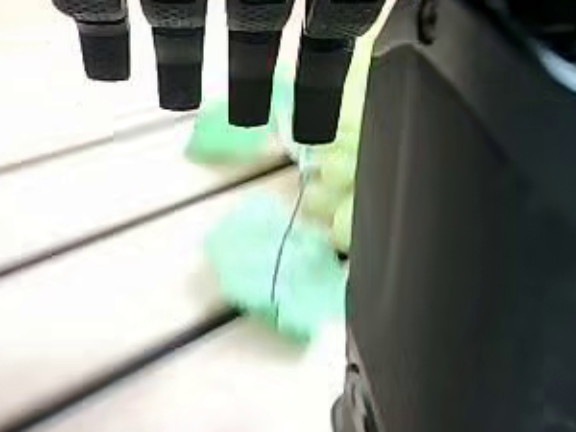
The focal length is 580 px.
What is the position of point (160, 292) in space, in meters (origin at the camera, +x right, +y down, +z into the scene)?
(-0.054, 0.032, 0.245)

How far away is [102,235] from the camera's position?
265 mm

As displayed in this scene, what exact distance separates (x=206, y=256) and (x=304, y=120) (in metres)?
0.121

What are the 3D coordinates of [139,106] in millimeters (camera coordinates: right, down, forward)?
(-90, -67, 342)

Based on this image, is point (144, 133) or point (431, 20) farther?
point (144, 133)

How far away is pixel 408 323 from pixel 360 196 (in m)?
0.019

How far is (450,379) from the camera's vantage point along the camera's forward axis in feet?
0.240

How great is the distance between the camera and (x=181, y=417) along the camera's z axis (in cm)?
20.8

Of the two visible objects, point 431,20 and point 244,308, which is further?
point 244,308

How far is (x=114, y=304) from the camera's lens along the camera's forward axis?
0.239 meters

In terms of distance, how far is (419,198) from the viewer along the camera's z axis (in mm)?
69

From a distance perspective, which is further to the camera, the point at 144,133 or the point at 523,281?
the point at 144,133

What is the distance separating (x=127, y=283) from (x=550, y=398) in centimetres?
20.4

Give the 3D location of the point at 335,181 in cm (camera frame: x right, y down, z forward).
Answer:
(2.2, -1.6, 27.4)

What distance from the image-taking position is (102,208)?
0.912 feet

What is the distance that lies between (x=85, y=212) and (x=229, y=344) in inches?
3.98

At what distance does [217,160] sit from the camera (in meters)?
0.308

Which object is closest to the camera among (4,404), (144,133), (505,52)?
(505,52)

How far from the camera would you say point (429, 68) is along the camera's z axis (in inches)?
2.55

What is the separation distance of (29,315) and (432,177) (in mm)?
208

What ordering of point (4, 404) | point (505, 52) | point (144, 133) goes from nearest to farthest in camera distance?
point (505, 52)
point (4, 404)
point (144, 133)

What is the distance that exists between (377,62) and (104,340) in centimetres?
18.5

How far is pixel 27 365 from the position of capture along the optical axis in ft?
0.704
